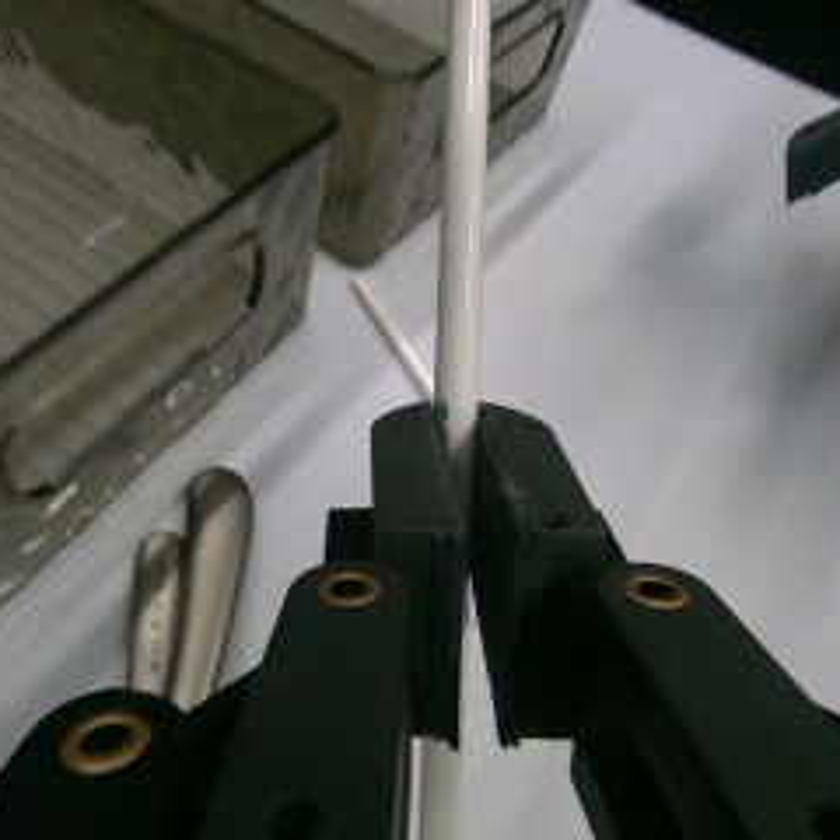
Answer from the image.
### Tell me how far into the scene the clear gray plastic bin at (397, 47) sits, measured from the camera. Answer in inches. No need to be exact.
The depth is 14 inches.

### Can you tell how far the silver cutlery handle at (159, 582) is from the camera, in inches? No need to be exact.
The depth is 8 inches.

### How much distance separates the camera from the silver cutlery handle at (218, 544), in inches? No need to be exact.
That's 8 inches.

